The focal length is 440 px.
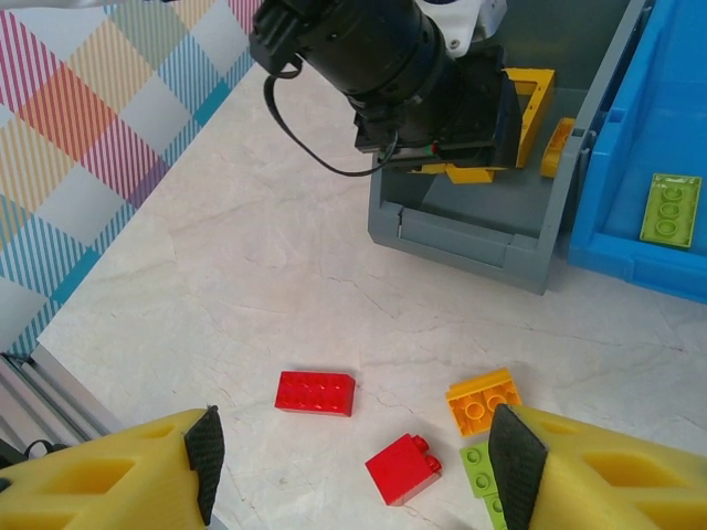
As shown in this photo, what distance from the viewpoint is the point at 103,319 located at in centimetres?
52.4

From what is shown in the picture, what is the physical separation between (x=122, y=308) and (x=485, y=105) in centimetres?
46.9

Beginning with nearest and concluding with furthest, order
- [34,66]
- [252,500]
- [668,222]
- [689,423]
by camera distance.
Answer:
[689,423], [668,222], [252,500], [34,66]

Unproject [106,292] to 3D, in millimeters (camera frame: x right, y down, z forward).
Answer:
(-306, 32, 547)

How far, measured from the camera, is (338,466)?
0.342m

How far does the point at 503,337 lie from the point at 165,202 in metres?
0.471

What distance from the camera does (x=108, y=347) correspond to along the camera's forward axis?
498 millimetres

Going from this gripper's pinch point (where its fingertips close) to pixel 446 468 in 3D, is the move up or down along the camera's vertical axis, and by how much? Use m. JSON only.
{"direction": "down", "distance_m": 0.112}

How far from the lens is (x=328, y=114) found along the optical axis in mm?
557

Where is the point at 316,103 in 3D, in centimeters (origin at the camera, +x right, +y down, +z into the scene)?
(-4.2, -21.8, 57.6)

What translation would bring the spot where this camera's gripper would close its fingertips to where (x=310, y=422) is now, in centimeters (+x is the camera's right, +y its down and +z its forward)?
(-3.3, 9.7, 27.5)

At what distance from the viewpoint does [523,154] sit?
1.308 ft

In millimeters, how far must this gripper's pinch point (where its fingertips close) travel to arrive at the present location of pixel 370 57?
173

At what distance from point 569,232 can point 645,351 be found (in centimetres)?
9.9

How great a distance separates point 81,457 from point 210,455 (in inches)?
0.95

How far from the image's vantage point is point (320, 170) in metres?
0.512

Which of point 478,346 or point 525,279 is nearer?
point 525,279

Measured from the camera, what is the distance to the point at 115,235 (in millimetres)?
657

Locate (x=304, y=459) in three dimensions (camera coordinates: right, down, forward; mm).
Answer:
(-36, 159, 355)

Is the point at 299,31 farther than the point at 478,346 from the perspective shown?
No

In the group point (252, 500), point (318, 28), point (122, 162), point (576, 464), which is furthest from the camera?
point (122, 162)

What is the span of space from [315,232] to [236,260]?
0.098 meters

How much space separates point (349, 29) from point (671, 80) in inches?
14.04

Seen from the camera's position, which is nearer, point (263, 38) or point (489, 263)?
point (263, 38)

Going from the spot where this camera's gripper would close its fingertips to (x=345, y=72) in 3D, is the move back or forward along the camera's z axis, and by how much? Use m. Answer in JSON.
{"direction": "forward", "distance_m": 0.116}

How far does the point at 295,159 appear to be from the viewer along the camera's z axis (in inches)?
21.14

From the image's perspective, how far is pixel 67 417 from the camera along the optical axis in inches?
18.62
